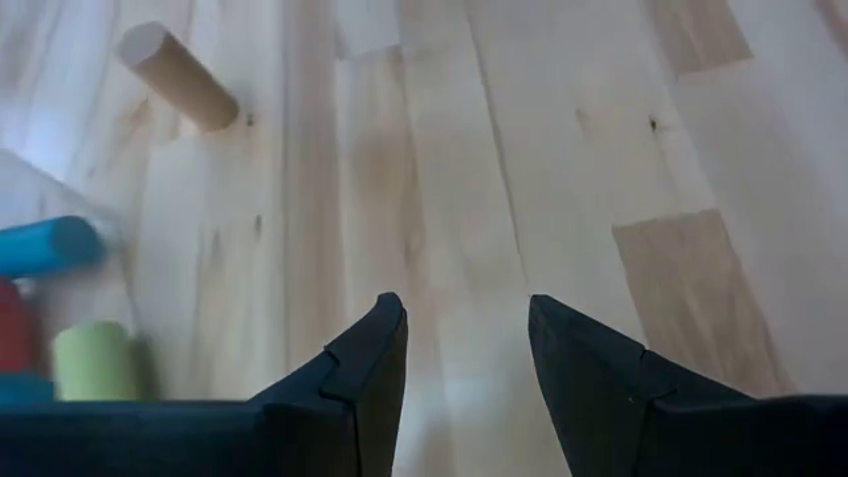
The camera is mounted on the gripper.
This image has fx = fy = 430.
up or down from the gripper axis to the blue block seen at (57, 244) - Down.
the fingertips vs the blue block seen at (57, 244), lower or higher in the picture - Lower.
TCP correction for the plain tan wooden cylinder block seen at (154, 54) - Left: 15.2 centimeters, then up: 7.2 centimeters.
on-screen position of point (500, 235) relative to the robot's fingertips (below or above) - Above.
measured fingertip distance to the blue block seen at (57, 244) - 24.7 centimeters.
